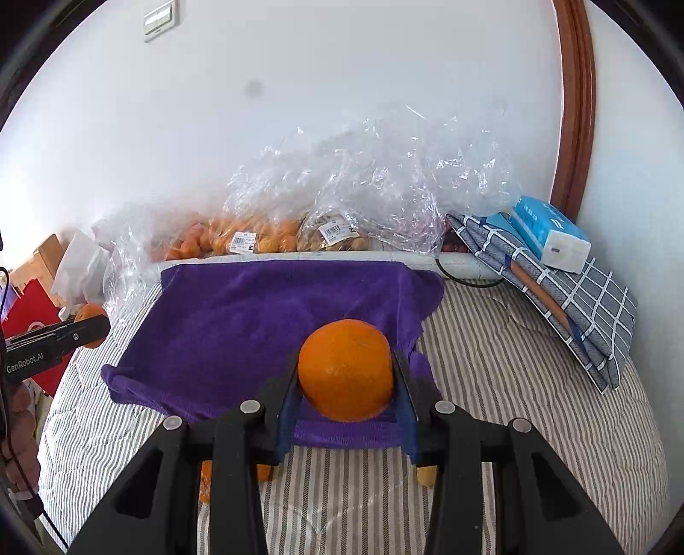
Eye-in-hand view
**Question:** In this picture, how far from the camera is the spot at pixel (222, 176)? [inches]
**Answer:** About 16.4 in

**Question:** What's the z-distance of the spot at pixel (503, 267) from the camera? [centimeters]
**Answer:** About 29.0 cm

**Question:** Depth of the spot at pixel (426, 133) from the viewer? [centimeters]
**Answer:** About 26.2 cm

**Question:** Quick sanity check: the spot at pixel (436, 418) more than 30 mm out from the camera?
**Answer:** Yep

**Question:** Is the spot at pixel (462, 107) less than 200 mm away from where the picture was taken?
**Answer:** Nope

